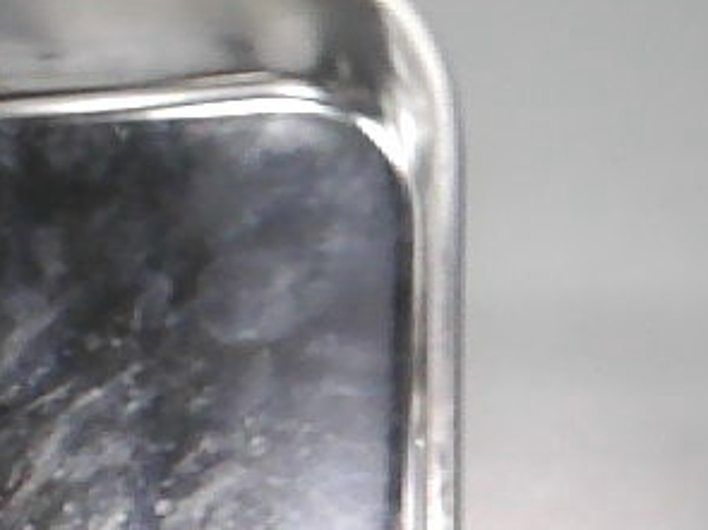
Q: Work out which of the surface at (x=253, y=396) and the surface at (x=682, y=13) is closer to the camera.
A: The surface at (x=253, y=396).
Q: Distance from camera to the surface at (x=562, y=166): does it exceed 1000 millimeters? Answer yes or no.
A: Yes.
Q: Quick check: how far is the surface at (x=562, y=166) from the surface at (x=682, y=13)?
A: Roughly 335 millimeters.
